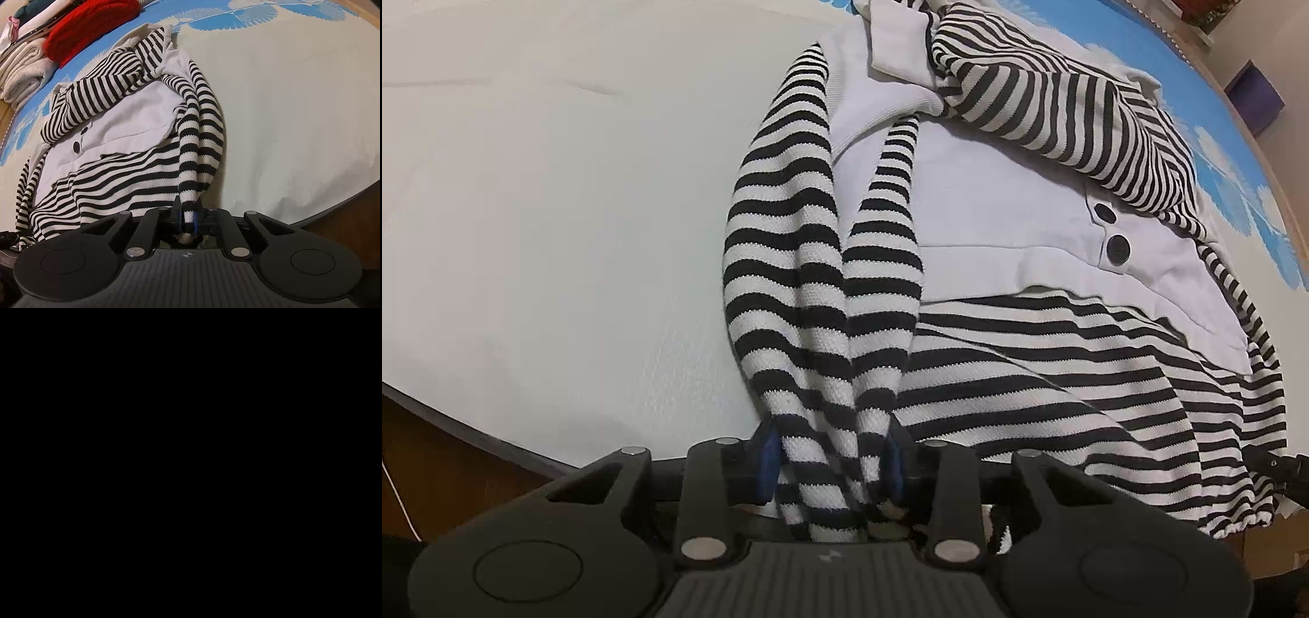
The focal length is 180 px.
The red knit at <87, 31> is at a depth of 629 millimeters.
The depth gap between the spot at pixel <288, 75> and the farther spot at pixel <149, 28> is 145 millimeters.
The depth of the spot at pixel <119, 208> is 192 millimeters.
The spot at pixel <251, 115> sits 198 millimeters from the camera.
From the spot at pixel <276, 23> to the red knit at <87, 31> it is 888 millimeters.
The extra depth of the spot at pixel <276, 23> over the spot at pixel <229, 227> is 206 millimeters.
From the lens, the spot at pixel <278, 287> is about 37 millimeters away.
